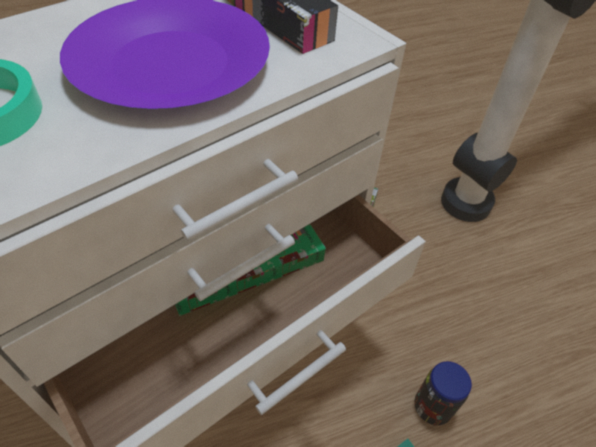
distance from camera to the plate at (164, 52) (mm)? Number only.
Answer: 482
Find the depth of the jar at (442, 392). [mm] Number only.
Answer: 679
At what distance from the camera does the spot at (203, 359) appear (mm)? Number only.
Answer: 588
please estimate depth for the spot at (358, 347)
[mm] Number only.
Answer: 832
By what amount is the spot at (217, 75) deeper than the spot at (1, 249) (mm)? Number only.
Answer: 112
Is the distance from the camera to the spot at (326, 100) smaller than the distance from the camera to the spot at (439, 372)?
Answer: yes
